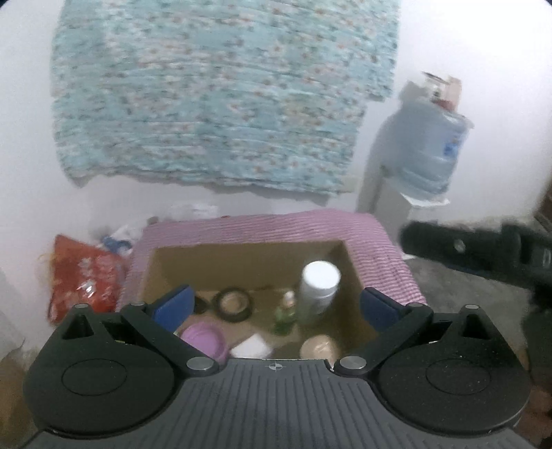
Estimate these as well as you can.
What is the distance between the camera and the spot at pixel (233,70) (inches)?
29.2 inches.

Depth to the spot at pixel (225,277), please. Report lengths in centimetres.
41.5 centimetres.

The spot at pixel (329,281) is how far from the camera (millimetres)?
331 millimetres.

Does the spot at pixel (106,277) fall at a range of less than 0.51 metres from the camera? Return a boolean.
False

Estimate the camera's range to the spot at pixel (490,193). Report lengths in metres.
1.296 metres.

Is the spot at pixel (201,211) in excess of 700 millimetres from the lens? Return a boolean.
True

